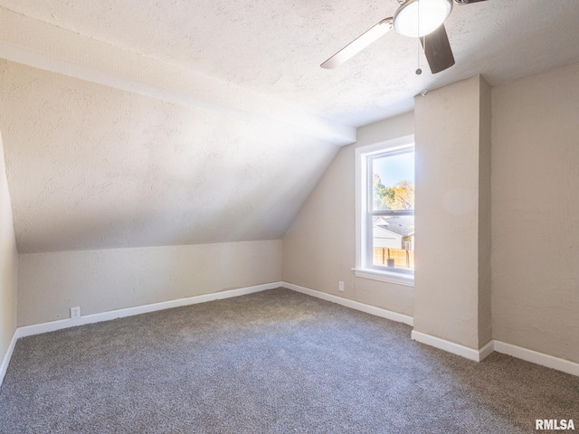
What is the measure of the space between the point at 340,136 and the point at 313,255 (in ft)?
5.73

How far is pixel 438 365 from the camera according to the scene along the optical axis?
89.5 inches

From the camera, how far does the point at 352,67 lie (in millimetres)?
2229

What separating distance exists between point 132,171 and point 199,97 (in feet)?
3.14

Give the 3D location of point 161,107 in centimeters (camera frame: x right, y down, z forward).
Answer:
(-101, -87, 231)

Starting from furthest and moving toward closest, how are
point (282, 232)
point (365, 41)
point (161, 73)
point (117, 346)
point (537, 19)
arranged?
point (282, 232) > point (117, 346) > point (161, 73) > point (537, 19) > point (365, 41)

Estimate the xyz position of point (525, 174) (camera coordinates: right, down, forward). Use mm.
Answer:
(1922, -350, 2385)

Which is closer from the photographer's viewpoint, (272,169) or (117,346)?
(117,346)

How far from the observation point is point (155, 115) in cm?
234

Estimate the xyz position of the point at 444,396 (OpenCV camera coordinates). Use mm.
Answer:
(1001, 1158, 1887)

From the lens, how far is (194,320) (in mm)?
3330

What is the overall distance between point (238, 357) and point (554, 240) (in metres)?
2.66

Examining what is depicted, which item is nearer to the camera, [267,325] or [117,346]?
[117,346]

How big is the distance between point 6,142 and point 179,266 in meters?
2.27

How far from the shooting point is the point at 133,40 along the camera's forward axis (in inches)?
73.2

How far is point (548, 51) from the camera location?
6.66ft

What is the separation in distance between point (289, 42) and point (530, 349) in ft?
9.72

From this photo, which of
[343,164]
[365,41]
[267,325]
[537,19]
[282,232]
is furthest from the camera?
[282,232]

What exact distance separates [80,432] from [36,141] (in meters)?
1.92

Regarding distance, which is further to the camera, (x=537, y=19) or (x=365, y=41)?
(x=537, y=19)

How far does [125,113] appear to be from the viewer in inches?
87.5

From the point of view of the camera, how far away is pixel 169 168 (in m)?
2.82

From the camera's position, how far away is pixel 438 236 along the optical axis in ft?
8.52
